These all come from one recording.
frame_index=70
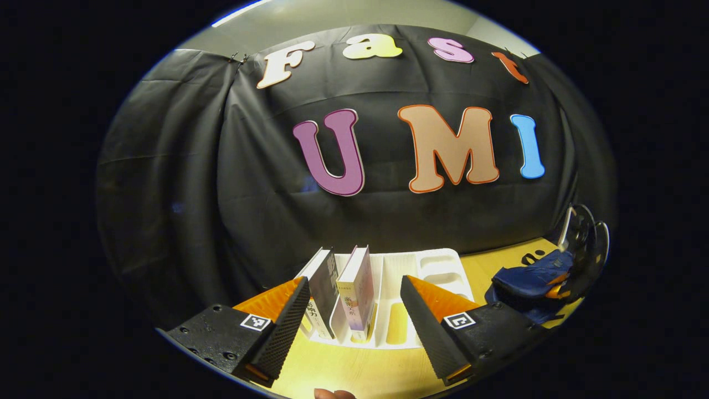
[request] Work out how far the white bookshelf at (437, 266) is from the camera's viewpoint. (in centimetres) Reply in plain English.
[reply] The range from the camera to the white bookshelf at (437, 266) is 35.2 cm.
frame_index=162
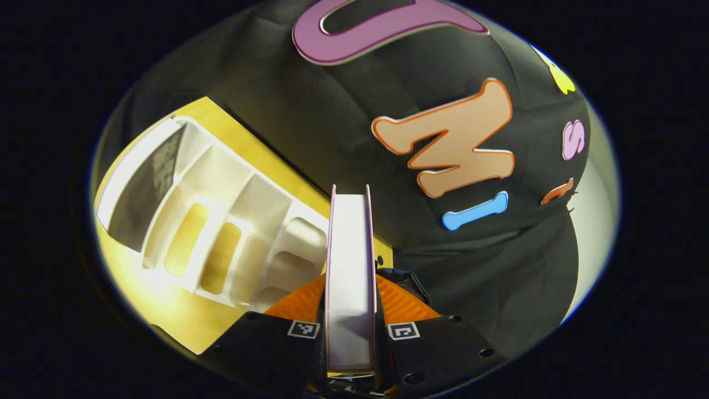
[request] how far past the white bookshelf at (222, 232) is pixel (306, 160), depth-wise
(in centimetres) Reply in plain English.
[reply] The extra depth of pixel (306, 160) over the white bookshelf at (222, 232) is 19.2 cm.
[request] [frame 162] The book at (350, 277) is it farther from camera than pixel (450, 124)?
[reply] Nope.
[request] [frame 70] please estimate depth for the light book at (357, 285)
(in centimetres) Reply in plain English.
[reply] The camera sees the light book at (357, 285) at a depth of 26.7 cm.
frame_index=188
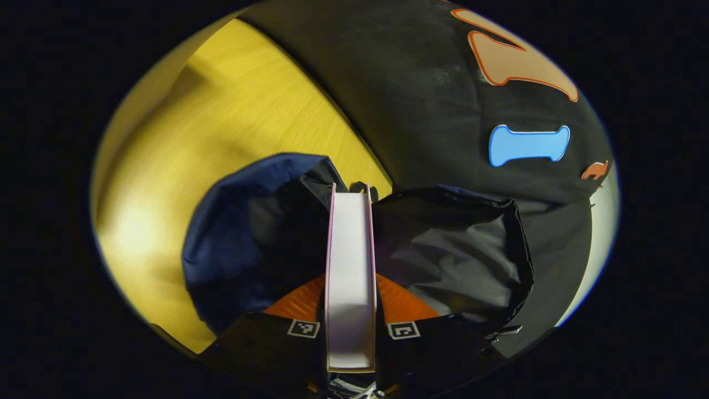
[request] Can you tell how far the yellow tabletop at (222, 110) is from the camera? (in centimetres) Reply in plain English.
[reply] The camera is separated from the yellow tabletop at (222, 110) by 17.3 cm.
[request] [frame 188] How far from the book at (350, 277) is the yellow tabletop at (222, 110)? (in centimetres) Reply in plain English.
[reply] In the real scene, the yellow tabletop at (222, 110) and the book at (350, 277) are separated by 29.3 cm, point to point.
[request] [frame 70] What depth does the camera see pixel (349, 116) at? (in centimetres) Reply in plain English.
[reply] Measured from the camera, pixel (349, 116) is 43.3 cm away.
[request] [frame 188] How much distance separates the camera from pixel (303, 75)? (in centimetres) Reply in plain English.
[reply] The estimated depth of pixel (303, 75) from the camera is 28.2 cm.
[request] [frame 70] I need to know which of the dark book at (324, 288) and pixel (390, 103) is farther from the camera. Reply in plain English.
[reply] Seen from the camera, of the dark book at (324, 288) and pixel (390, 103) the further one is pixel (390, 103).
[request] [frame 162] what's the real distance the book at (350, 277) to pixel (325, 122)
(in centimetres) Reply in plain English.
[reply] In the real scene, the book at (350, 277) and pixel (325, 122) are separated by 38.5 cm, point to point.
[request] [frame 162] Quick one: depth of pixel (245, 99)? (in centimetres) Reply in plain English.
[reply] The estimated depth of pixel (245, 99) from the camera is 33.0 cm.
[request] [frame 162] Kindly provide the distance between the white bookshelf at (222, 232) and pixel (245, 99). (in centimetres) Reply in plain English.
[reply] Measured point to point, the white bookshelf at (222, 232) and pixel (245, 99) are 39.3 cm apart.
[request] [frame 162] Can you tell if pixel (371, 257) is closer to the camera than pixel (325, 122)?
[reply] Yep.
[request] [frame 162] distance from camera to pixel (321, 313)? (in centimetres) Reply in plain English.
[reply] From where the picture was taken, pixel (321, 313) is about 7.9 cm away.
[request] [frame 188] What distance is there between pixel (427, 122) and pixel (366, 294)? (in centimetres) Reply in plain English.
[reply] The vector from pixel (427, 122) to pixel (366, 294) has a length of 39.8 cm.
